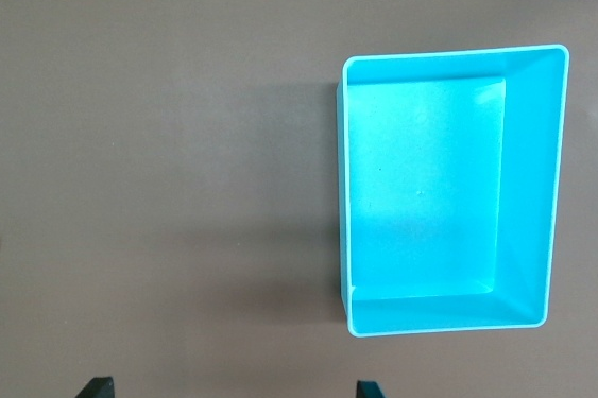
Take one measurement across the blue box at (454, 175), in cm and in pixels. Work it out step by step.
Physical size ≈ 32.0 cm
Opposite edges: (452, 52), (458, 329)
Size in pixels = √((458 − 452)² + (329 − 52)²) = 277 px
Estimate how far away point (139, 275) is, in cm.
58.9
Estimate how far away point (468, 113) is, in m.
0.54
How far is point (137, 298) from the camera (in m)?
0.60
